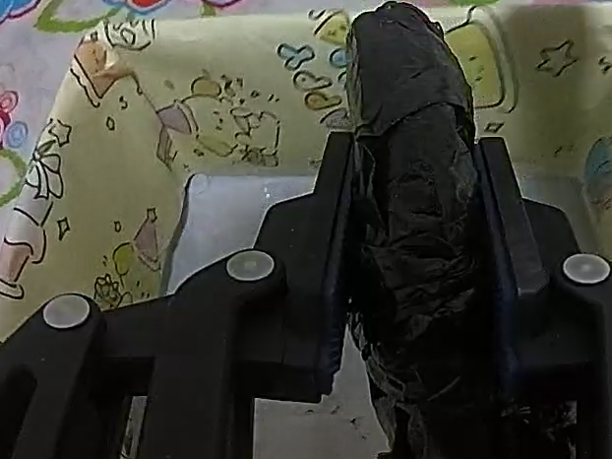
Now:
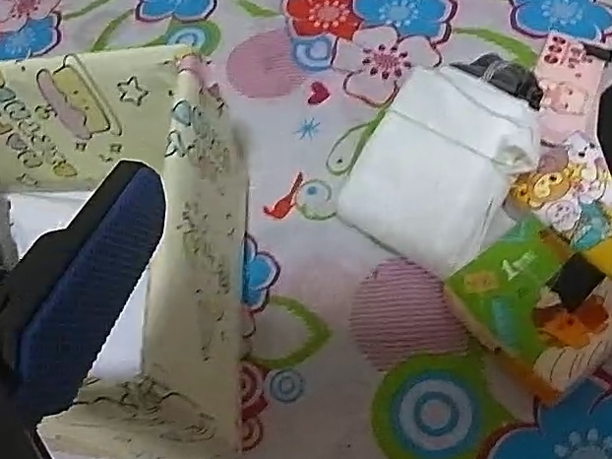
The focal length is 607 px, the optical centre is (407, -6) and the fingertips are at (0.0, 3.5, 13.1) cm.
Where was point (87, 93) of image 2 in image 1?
[490, 58]
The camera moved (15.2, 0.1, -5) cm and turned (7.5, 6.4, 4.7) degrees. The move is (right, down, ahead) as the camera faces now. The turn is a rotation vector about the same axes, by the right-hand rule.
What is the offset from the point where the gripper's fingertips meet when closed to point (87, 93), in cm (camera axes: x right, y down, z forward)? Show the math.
Match in image 1: (490, 58)
Lens distortion: too large to triangulate
Estimated depth ≈ 24.3 cm
Right of the camera ≈ -14.4 cm
Down from the camera ≈ 4.4 cm
From the fingertips = (right, down, depth) − fingertips = (-14.4, 4.4, 24.3) − (0.0, 3.5, 13.1) = (-14.4, 0.9, 11.2) cm
Between the fingers? no
